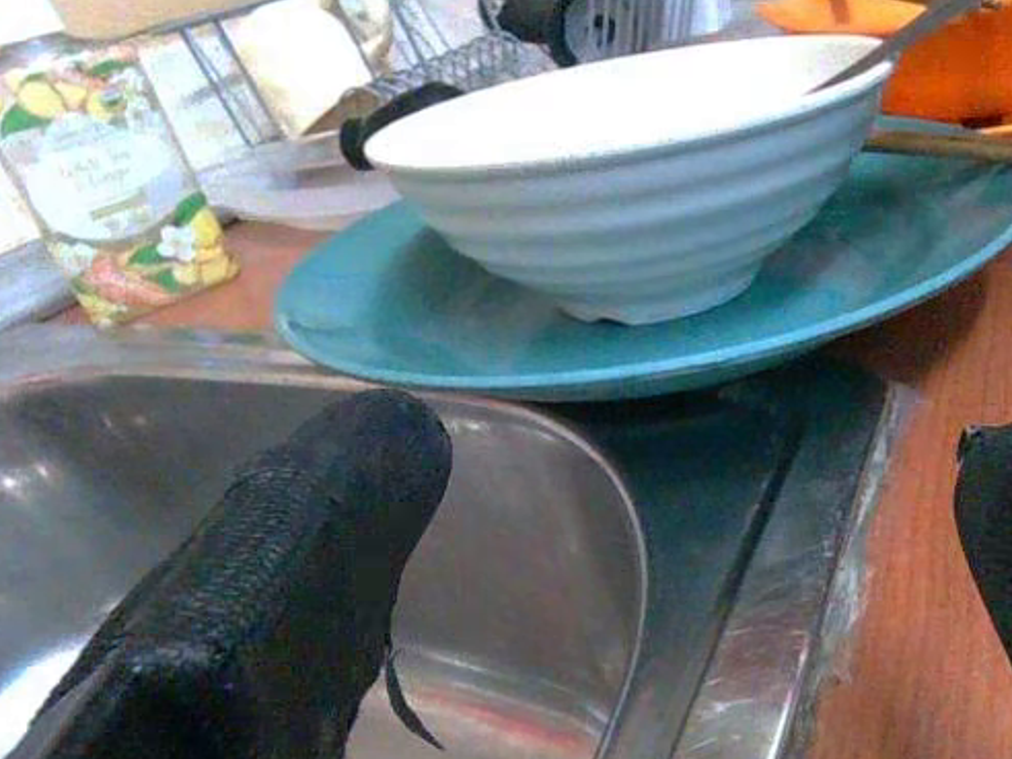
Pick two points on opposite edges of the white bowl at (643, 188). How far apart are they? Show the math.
Real span ≈ 11.6 cm
Opposite edges: (436, 230), (860, 145)
Span in pixels = √((860 - 436)² + (230 - 145)²) = 432 px
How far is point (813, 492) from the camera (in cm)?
18.9
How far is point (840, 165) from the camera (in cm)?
22.4
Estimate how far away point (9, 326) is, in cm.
42.5
